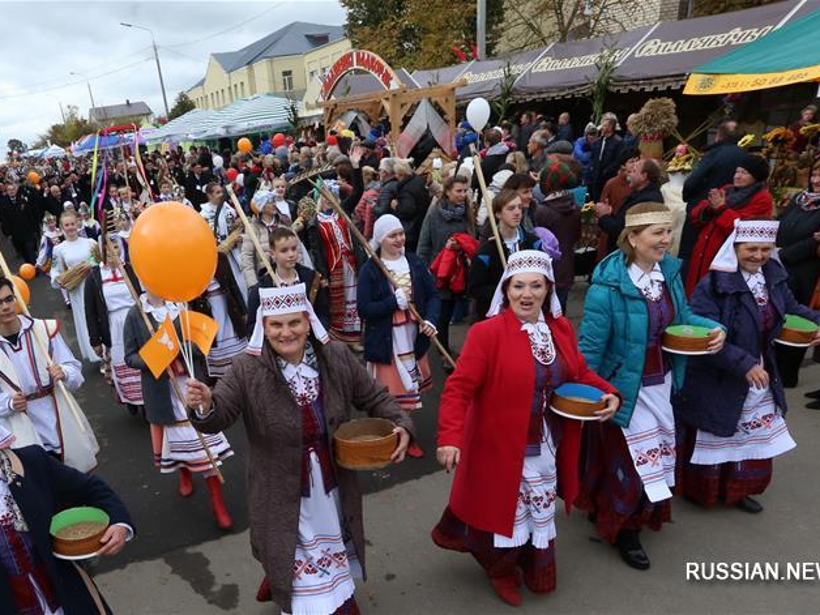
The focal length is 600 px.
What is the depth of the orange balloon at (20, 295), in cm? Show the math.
Opposite edges: (13, 274), (28, 313)
Physical size ~ 31.8 cm
Size in the image = sqrt((28 - 13)**2 + (313 - 274)**2) = 42 px
Distance from the camera = focal length * physical size / size in the image = 600 * 31.8 / 42 = 454.3 cm
